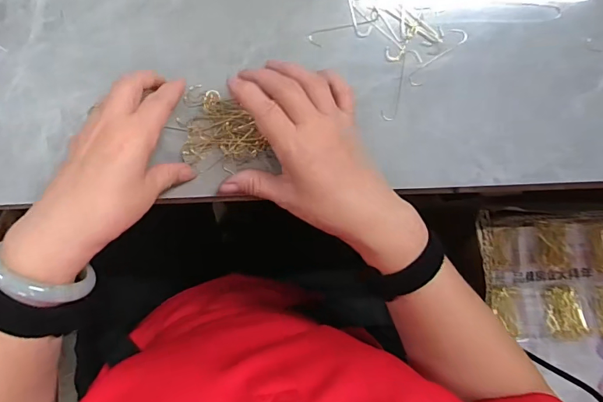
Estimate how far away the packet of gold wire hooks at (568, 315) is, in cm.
60.1
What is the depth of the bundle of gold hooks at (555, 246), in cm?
61.0
